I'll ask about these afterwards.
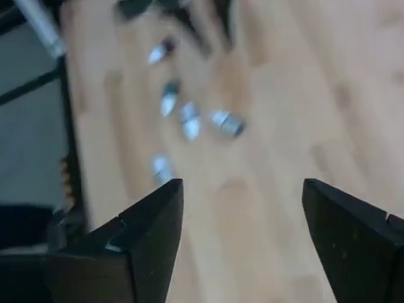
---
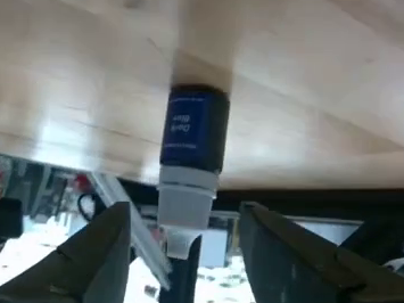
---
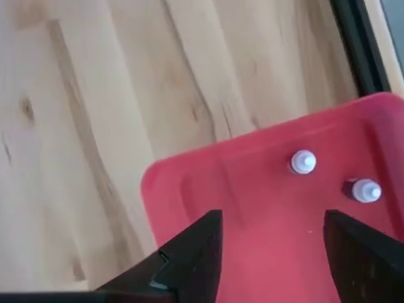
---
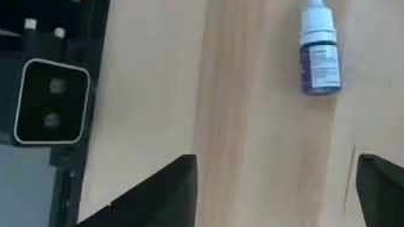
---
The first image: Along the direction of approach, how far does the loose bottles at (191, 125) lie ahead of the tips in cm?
28.5
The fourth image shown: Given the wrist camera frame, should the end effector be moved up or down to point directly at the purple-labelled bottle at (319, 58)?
up
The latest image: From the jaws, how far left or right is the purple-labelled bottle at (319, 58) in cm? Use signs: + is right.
2.2
